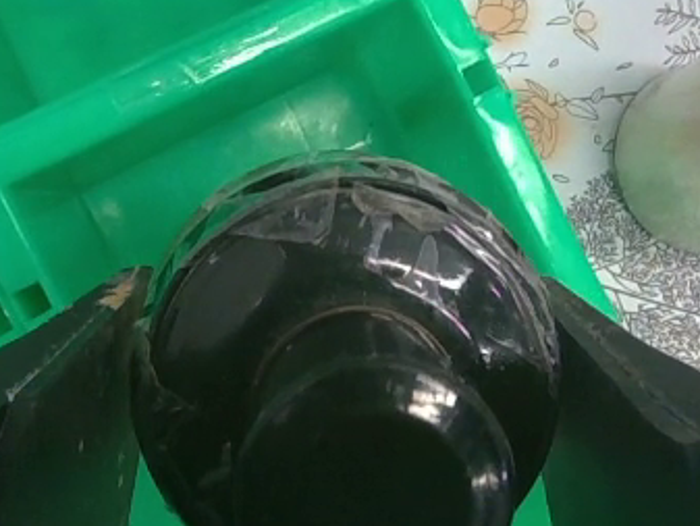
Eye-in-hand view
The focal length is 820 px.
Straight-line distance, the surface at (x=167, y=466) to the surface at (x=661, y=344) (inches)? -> 8.4 in.
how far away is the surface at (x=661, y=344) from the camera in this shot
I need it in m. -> 0.279 m.
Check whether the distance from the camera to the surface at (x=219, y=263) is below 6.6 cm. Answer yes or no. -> No.
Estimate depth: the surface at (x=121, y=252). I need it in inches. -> 9.9 in.
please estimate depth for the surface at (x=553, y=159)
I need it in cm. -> 27.3 cm.
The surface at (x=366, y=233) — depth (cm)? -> 10.7 cm.
